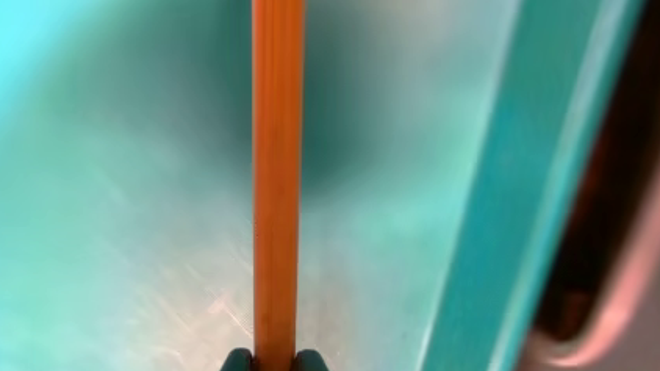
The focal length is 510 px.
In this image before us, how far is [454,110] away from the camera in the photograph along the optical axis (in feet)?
0.417

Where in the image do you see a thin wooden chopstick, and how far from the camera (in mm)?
[277,147], 88 mm

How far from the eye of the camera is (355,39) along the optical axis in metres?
0.121

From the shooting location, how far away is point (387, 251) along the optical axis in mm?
137

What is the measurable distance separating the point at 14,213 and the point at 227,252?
5.9 centimetres

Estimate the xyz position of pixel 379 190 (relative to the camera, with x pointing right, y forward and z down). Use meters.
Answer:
(0.012, 0.132, 0.001)

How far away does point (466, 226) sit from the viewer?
5.35 inches

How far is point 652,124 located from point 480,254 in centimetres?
5.5

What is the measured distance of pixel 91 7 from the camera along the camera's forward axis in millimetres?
115

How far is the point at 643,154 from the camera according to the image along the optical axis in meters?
0.142

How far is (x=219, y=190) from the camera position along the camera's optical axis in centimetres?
13.0

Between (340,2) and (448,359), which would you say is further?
(448,359)

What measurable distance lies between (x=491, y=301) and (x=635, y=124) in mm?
58

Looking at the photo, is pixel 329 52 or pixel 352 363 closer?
pixel 329 52

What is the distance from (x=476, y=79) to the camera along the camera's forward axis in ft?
0.411

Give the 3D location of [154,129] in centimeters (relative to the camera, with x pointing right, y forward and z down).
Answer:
(-4.5, 12.4, -1.4)

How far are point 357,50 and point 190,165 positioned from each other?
50 millimetres
